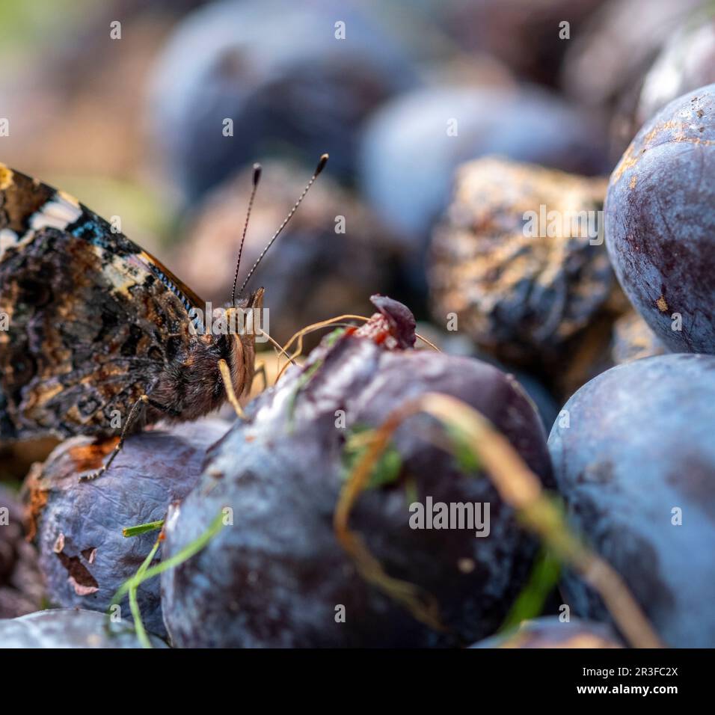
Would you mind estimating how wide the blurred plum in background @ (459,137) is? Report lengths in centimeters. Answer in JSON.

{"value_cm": 3.5}

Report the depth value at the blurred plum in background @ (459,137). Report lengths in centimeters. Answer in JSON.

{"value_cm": 19.1}

